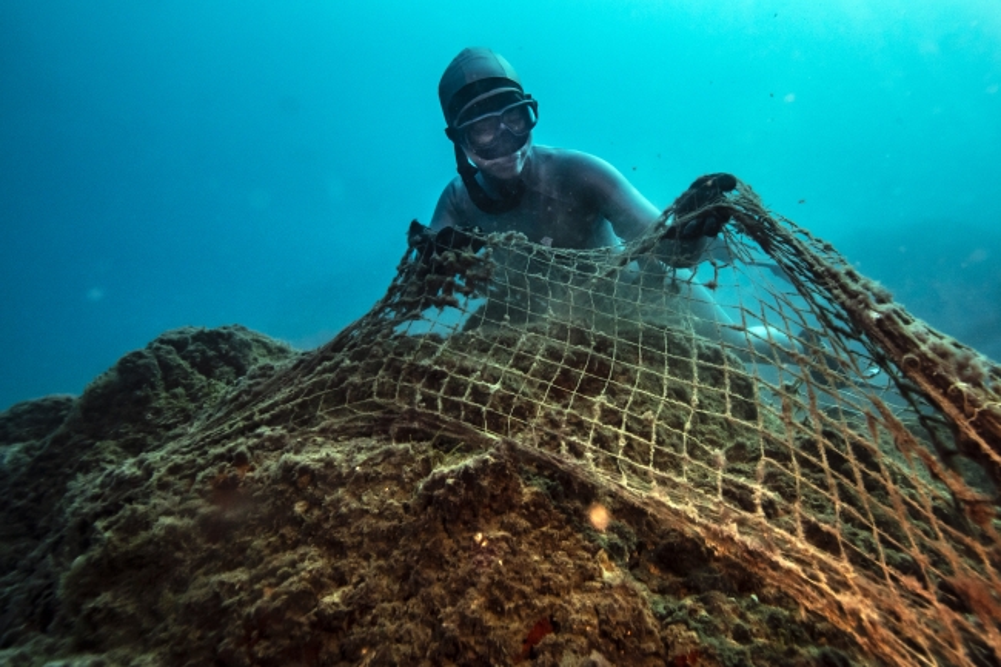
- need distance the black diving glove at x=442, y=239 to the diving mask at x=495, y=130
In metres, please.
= 0.504
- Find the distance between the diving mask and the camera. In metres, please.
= 1.248
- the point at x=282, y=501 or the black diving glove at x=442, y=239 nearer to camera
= point at x=282, y=501
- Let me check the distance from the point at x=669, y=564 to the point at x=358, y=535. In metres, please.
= 0.347
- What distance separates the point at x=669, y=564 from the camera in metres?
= 0.590
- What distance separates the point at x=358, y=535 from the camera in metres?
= 0.585
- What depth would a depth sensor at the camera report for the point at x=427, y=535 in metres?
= 0.578
